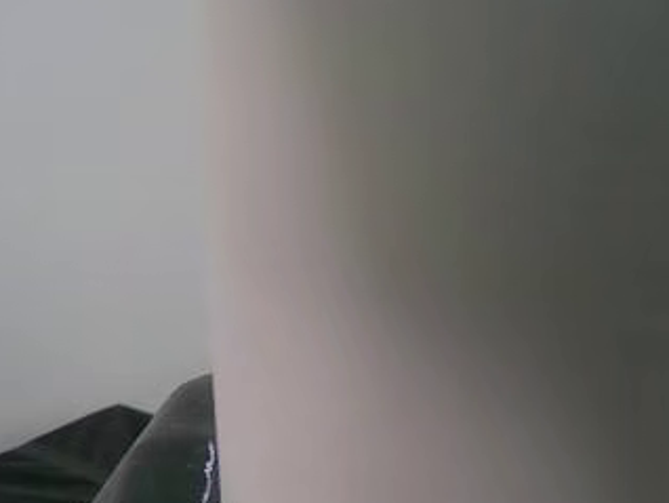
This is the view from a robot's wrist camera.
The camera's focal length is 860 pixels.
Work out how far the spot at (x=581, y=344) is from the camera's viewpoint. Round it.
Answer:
~5 cm
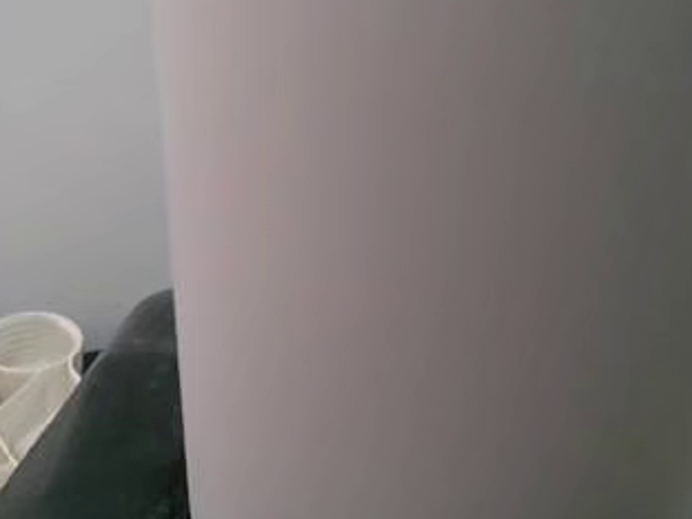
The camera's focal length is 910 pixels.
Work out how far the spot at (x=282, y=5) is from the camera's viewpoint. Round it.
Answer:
~5 cm
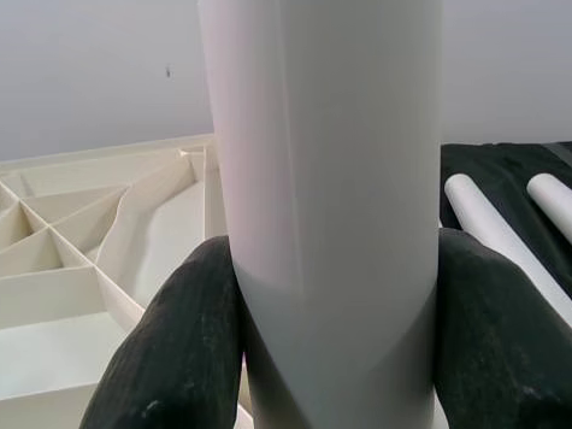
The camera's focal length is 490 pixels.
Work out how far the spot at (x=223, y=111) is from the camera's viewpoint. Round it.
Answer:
~7 cm
